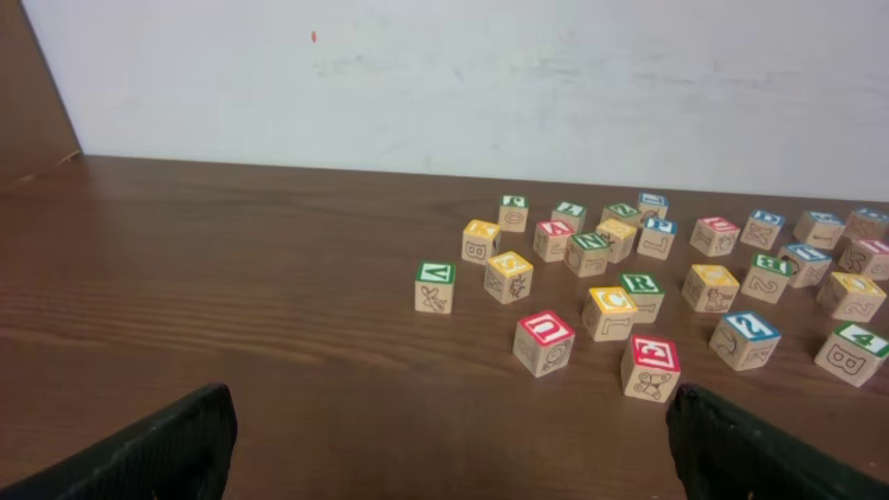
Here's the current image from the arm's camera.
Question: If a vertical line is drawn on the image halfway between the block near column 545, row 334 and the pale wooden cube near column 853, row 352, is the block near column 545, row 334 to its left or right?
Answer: left

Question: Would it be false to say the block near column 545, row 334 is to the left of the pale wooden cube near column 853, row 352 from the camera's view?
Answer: no

